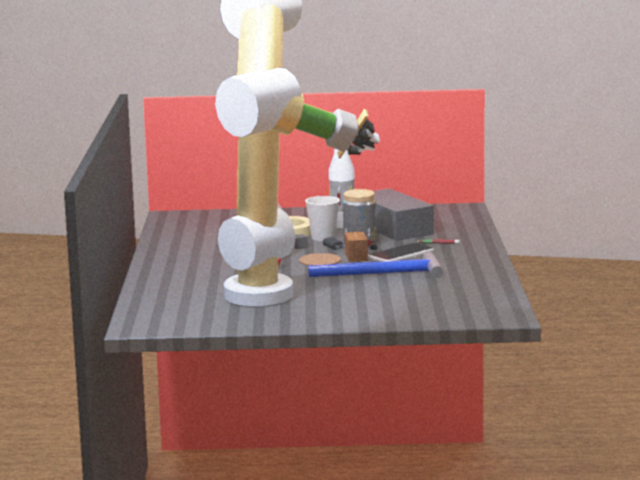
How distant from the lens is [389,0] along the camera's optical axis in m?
6.011

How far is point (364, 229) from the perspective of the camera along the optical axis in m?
3.730

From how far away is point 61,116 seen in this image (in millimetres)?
6441

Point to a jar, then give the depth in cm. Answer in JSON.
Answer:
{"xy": [360, 214], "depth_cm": 371.9}

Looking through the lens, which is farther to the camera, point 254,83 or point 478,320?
point 478,320

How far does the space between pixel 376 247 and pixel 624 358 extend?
156.7 centimetres

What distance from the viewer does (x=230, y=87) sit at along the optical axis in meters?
2.964

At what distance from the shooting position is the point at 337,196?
153.78 inches

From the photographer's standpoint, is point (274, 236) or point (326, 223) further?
point (326, 223)

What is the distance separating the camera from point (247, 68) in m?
3.023

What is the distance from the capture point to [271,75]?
2.989m

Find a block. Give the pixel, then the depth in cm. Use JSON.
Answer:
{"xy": [356, 246], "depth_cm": 363.9}

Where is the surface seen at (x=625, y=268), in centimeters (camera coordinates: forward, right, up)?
(595.5, 110.7, -10.3)

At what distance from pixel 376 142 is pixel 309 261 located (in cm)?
61.8

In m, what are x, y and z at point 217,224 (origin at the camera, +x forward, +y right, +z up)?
(3.984, -0.248, 0.038)

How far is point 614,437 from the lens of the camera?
14.544ft

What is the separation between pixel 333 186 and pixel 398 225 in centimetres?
20.7

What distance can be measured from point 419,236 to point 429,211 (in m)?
0.063

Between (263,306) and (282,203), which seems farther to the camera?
(282,203)
